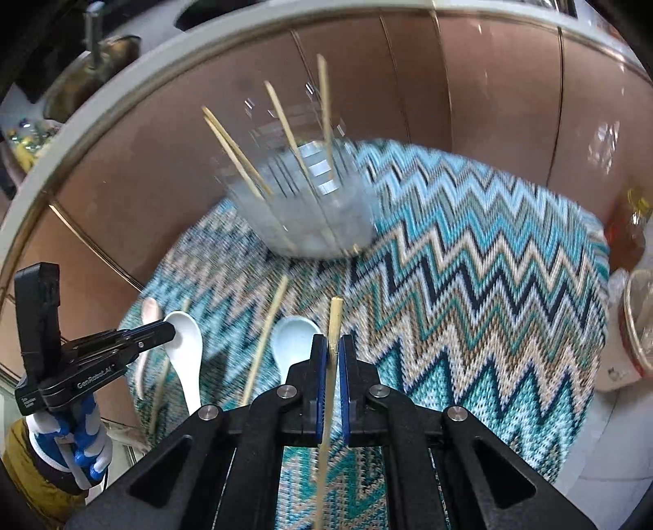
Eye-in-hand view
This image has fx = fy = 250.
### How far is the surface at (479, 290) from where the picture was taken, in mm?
about 204 mm

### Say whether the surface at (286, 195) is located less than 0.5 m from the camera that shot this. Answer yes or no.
yes

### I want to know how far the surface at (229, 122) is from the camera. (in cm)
about 39.6 cm

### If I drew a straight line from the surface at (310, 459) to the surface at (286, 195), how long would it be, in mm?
about 231 mm

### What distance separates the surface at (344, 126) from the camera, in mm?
about 572 mm

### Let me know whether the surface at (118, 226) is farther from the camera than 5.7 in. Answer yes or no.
yes

